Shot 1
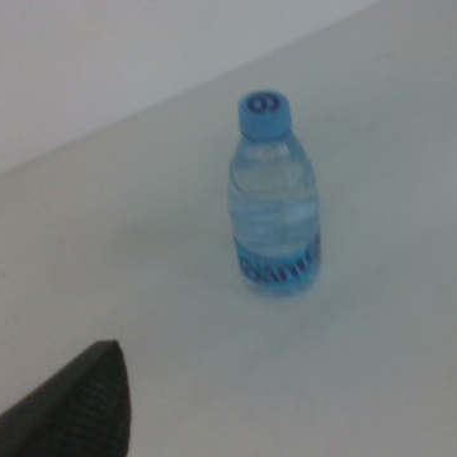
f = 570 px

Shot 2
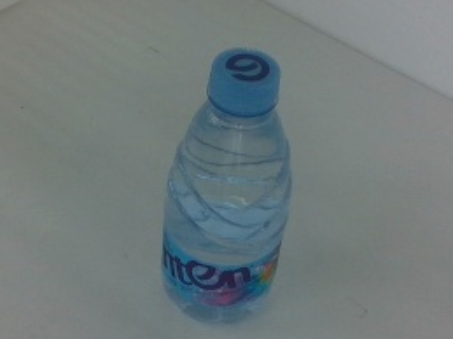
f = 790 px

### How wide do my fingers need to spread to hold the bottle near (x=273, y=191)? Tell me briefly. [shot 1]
5.7 cm wide.

